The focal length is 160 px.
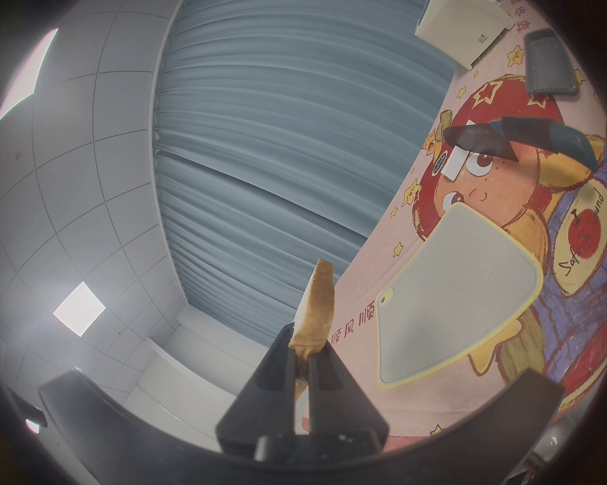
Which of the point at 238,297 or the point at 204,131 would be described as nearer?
the point at 204,131

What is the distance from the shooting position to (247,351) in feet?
9.203

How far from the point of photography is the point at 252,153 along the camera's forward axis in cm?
100.3

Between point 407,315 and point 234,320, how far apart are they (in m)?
3.077

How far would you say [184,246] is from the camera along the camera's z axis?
1.899m

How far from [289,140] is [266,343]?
3187mm

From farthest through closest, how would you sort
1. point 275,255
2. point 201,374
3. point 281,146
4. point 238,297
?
point 201,374
point 238,297
point 275,255
point 281,146

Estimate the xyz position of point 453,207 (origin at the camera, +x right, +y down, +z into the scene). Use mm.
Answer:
(235, -54, 199)

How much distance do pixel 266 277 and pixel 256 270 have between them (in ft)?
0.411

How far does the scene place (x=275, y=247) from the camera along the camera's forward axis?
55.30 inches

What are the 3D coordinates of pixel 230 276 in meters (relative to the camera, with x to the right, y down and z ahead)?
(-0.888, 0.420, 1.884)

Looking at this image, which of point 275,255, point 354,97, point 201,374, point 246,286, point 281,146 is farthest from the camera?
point 201,374

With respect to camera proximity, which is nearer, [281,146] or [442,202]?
[442,202]

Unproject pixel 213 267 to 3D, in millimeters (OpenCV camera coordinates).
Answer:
(-1141, 323, 1909)

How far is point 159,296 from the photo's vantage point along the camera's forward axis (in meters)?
2.169

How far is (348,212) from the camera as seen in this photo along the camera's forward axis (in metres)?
1.052

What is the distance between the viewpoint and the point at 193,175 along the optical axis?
125.5 cm

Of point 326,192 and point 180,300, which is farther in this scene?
point 180,300

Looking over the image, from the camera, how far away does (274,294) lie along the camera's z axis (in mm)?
1802

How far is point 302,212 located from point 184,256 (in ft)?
6.413

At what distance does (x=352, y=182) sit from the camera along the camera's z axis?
96.4cm

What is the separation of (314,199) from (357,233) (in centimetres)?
38.6

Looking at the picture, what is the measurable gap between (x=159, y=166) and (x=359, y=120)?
6.469 feet
